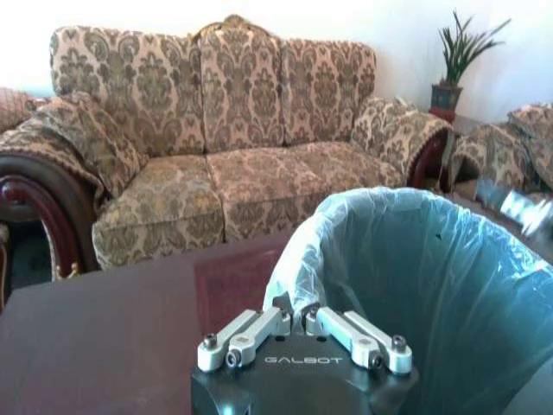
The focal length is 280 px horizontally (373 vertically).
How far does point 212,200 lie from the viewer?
4.218 feet

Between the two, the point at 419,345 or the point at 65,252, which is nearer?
the point at 419,345

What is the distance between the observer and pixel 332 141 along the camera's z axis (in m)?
1.97

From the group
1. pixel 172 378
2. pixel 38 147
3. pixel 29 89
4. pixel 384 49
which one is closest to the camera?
pixel 172 378

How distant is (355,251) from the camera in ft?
0.98

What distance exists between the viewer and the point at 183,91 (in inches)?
64.01

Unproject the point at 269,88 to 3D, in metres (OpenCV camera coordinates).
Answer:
(-0.065, -0.581, 1.810)

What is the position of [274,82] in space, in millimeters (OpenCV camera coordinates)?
(-32, -615, 1824)

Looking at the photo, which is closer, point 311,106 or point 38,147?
point 38,147

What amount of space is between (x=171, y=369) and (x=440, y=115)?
2649 millimetres

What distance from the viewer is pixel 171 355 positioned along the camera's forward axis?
598 millimetres

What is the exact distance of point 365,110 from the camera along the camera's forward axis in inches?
79.32

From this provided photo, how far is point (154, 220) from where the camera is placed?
1.17 m

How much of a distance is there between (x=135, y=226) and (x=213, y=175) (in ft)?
1.48

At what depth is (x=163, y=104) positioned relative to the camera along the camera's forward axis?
158.9 cm

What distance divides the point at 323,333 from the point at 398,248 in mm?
176

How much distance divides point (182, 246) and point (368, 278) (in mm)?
1060

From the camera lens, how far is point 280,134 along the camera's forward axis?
1.87 metres

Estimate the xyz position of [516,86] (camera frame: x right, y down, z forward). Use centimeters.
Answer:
(241.7, -93.5, 283.5)

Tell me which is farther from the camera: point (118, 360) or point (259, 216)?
point (259, 216)

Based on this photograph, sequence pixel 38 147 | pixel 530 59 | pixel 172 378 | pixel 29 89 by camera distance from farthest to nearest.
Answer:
1. pixel 530 59
2. pixel 29 89
3. pixel 38 147
4. pixel 172 378

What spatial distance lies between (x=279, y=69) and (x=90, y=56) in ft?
3.46

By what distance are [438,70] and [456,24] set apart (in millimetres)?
308
